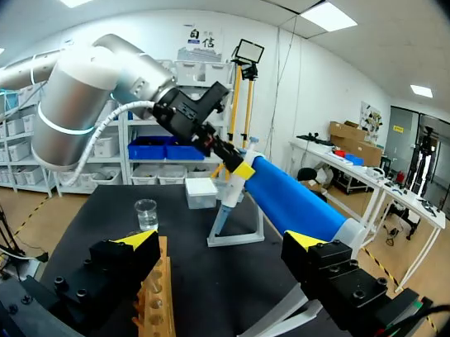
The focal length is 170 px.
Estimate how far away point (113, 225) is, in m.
0.46
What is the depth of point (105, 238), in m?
0.40
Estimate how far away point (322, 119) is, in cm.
275.1
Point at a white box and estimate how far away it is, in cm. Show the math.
Position in the image: (201, 191)
Edges: (185, 194), (216, 192)
Size in the image = √((216 - 185)² + (194 - 192)²) = 31 px
Physical size ≈ 10.7 cm
Depth = focal length × physical size / size in the image = 170 × 10.7 / 31 = 58.7 cm
